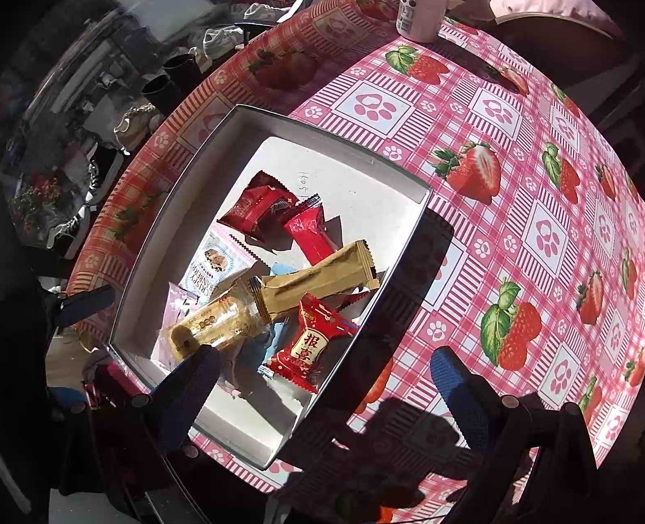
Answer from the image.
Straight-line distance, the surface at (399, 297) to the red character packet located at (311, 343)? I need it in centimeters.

Roughly 9.2 centimeters.

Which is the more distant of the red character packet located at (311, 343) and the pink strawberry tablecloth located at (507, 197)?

The pink strawberry tablecloth.

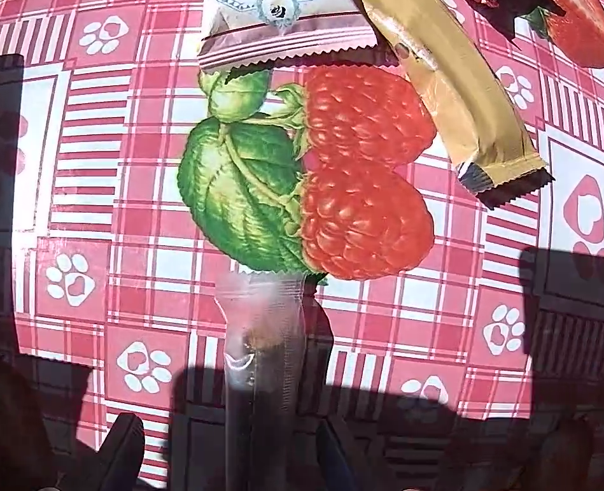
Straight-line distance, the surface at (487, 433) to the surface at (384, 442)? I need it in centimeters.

Roughly 5.1 centimeters.

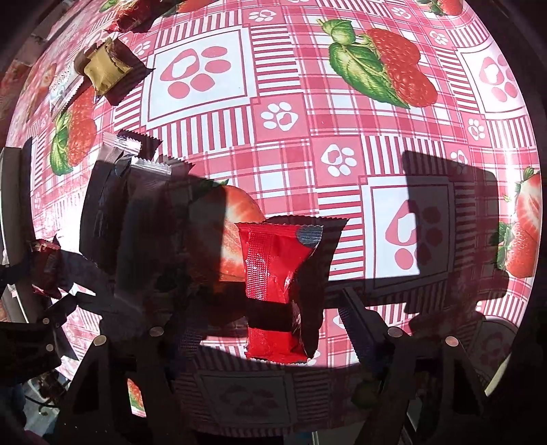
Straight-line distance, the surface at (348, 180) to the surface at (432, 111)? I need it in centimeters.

Roughly 8.8 centimeters.

